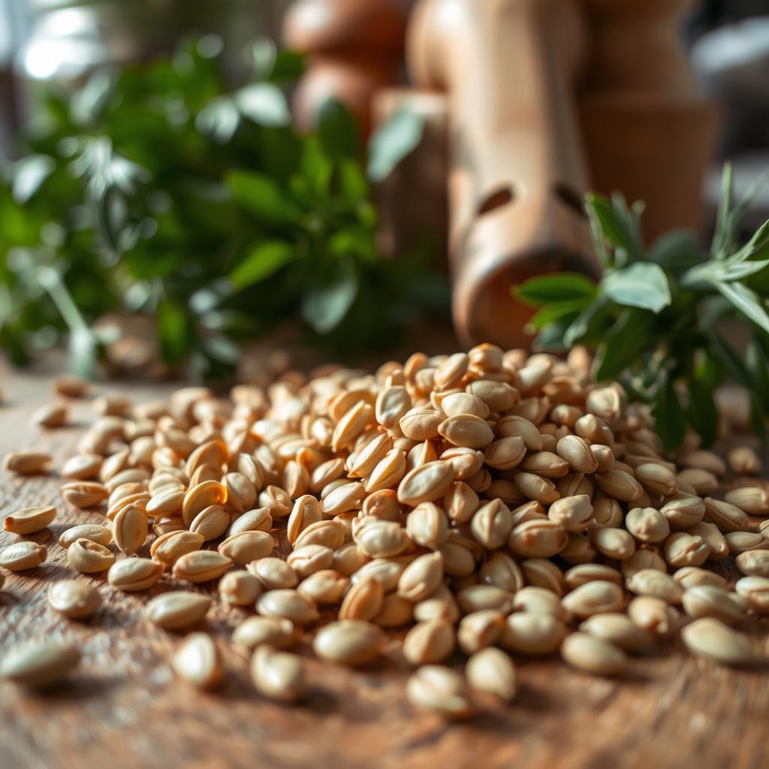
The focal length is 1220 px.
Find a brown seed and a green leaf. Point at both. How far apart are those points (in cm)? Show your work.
Brown seed: pixel (177, 609), depth ≈ 14.6 cm
Green leaf: pixel (555, 288), depth ≈ 19.3 cm
Gap across the image ≈ 6.7 cm
Depth gap = 19.3 - 14.6 = 4.7 cm
Straight-line distance = sqrt(gap across the image^2 + depth gap^2) = sqrt(6.7^2 + 4.7^2) = 8.2 cm
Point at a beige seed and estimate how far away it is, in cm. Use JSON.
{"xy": [349, 642], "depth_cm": 14.0}
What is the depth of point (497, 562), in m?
0.15
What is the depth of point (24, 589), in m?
0.15
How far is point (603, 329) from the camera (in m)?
0.19
